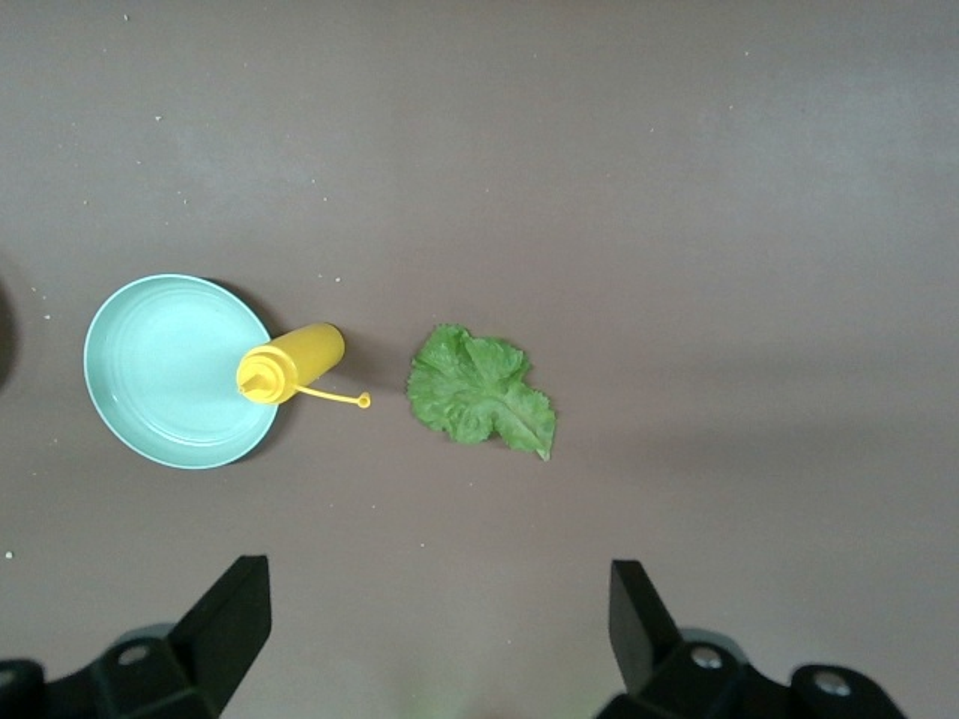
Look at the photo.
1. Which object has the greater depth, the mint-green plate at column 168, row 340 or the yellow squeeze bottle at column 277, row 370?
the mint-green plate
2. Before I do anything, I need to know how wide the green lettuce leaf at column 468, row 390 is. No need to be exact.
14 cm
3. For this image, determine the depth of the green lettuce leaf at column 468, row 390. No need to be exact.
57 cm
